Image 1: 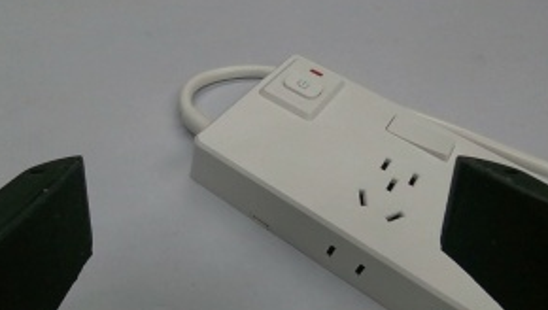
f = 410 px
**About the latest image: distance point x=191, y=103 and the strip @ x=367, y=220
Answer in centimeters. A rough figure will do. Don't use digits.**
Ten centimetres

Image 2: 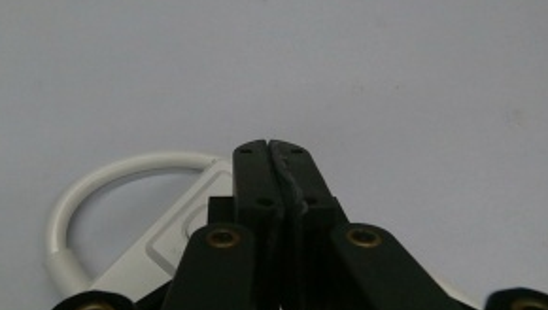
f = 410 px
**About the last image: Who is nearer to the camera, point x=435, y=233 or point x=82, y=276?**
Point x=82, y=276

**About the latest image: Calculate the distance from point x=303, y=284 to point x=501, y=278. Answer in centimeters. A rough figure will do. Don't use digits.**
Twelve centimetres

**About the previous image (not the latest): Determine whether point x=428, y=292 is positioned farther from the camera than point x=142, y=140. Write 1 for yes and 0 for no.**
0

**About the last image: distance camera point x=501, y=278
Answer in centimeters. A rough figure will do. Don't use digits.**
Sixteen centimetres

